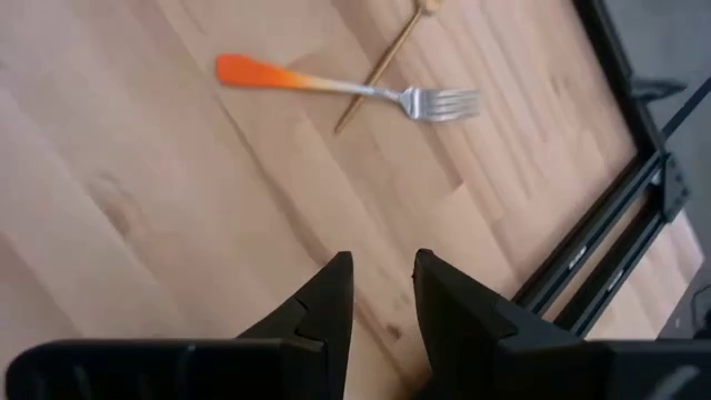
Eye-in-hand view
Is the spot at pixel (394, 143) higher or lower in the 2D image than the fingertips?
higher

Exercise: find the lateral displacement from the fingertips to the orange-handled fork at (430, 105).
right 2.1 inches

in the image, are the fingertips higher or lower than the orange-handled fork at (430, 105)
lower

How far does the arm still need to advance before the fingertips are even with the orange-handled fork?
~8.5 inches

